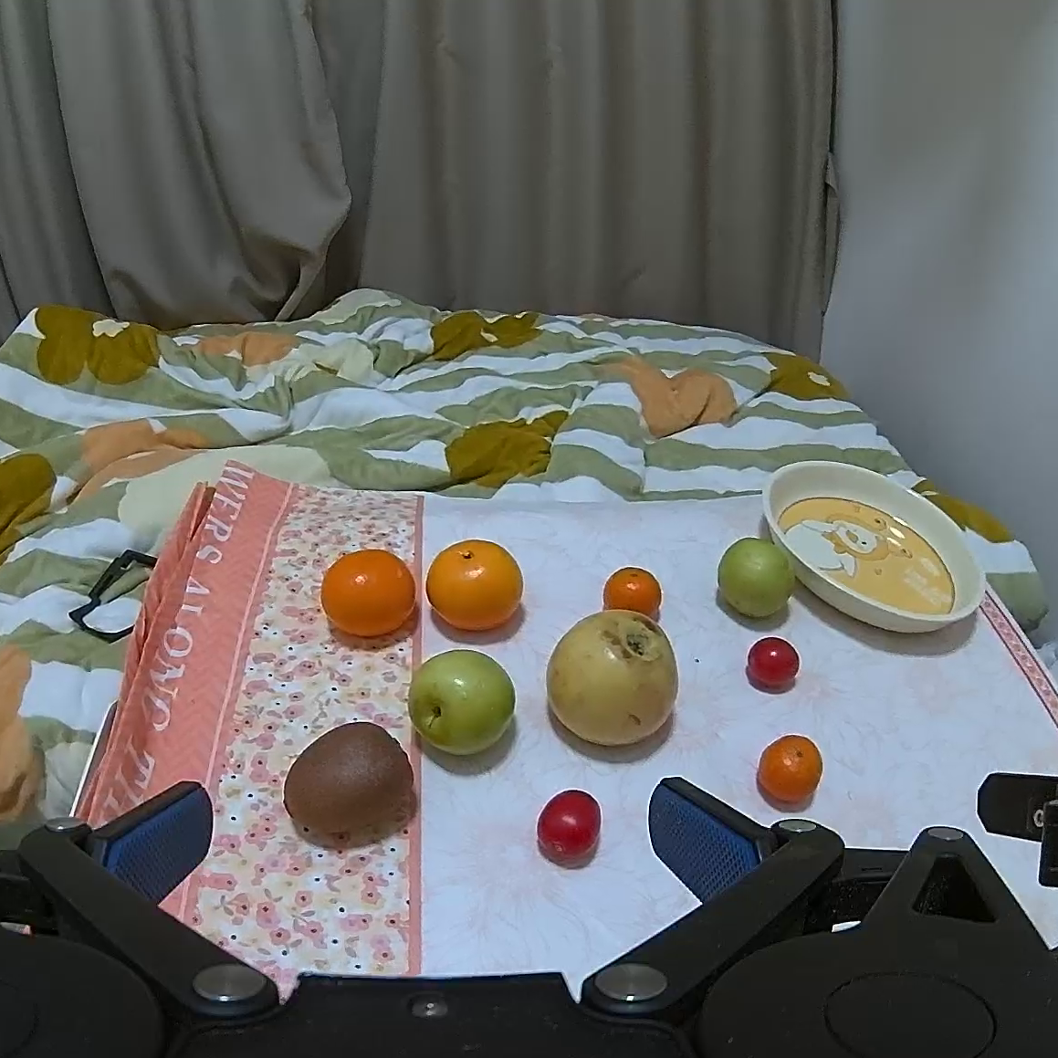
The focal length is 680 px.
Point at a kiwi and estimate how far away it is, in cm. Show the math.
Pixel: (350, 780)
Edges: (284, 800), (408, 759)
Apparent span = √((408 - 284)² + (800 - 759)²) = 131 px
Physical span ≈ 6.4 cm
Distance = focal length × physical span / apparent span = 680 × 6.4 / 131 = 33.2 cm
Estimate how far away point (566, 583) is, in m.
0.46
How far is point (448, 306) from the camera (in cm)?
149.4
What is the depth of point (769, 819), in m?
0.32
